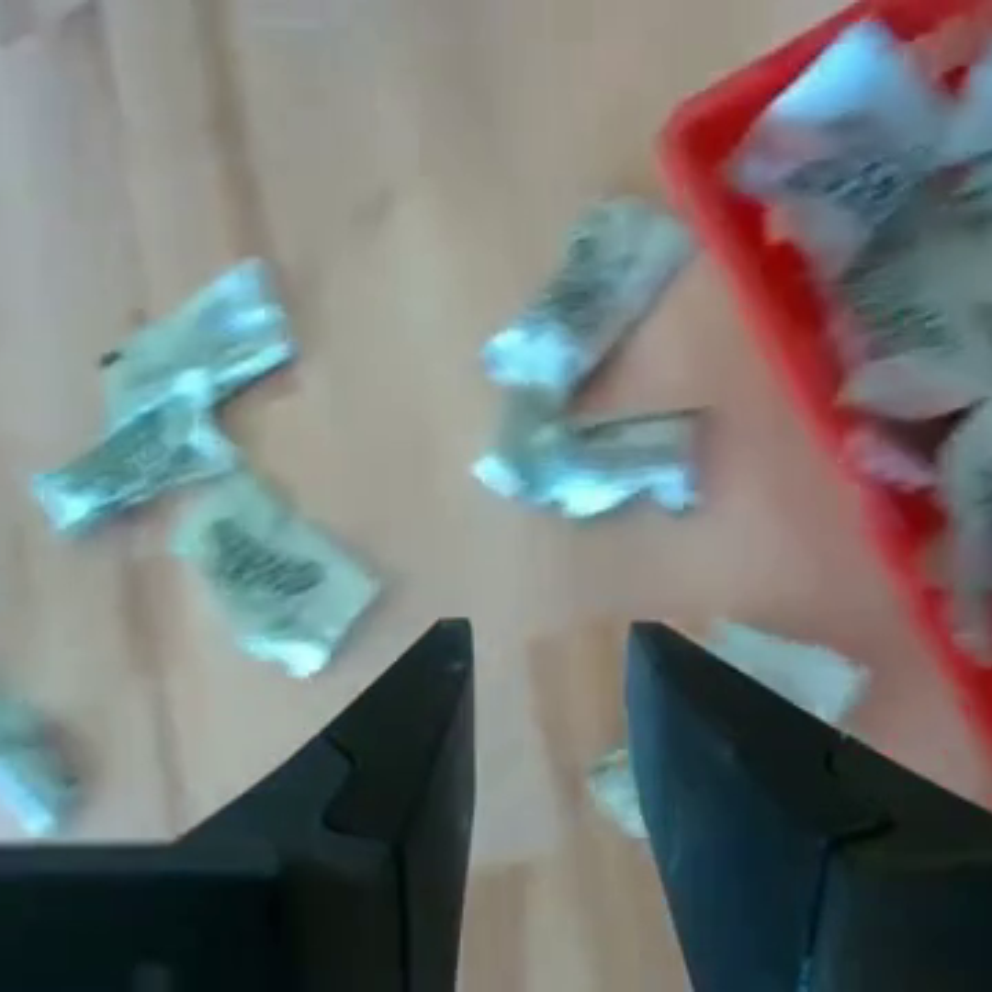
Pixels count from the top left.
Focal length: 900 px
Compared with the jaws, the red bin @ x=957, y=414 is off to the right.
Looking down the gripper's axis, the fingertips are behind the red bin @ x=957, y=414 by 6.3 cm.
